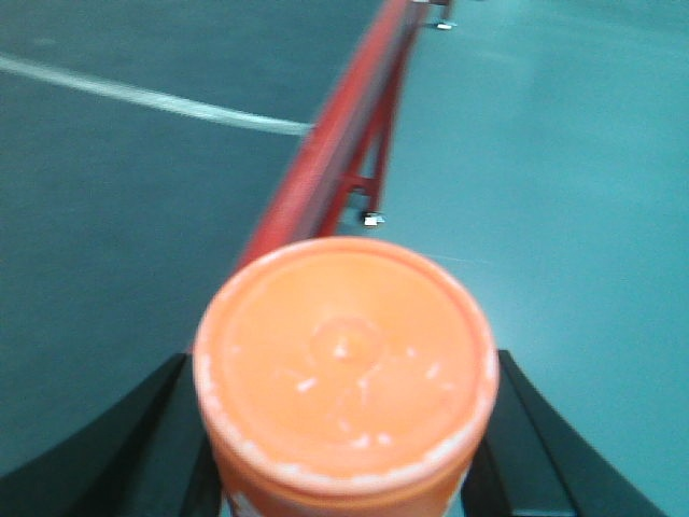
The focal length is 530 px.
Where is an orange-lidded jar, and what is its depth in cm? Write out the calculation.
Position in the image: (345, 355)
Endpoints: (194, 376), (498, 376)
Size in pixels = 498 - 194 = 304 px
True size: about 5.0 cm
Depth = focal length * true size / size in pixels = 530 * 5.0 / 304 = 8.7 cm
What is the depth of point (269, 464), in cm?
7.7
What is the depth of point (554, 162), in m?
2.167
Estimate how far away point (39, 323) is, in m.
0.426
